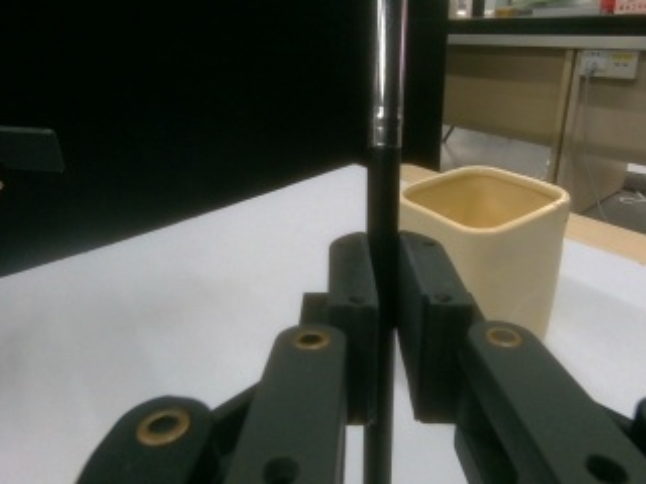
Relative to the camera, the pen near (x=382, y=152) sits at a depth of 8.1 centimeters.
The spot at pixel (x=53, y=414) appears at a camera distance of 28.4 centimeters.
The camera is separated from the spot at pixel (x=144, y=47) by 62.9 centimeters.
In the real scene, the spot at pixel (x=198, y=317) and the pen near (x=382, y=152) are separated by 30.8 centimeters, point to point.
